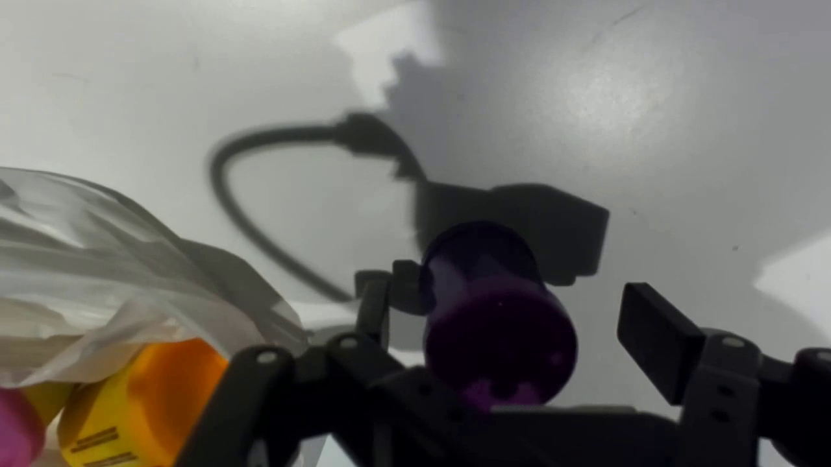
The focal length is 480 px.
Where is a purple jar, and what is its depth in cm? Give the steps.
Location: (496, 312)
Edge pixels: (426, 320), (563, 307)
Size in the image = sqrt((563 - 426)**2 + (320 - 307)**2) = 138 px
True size ~ 3.9 cm
Depth = focal length * true size / size in the image = 480 * 3.9 / 138 = 13.6 cm
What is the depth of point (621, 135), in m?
0.168
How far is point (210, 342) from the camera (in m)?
0.163
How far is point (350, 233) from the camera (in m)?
0.182
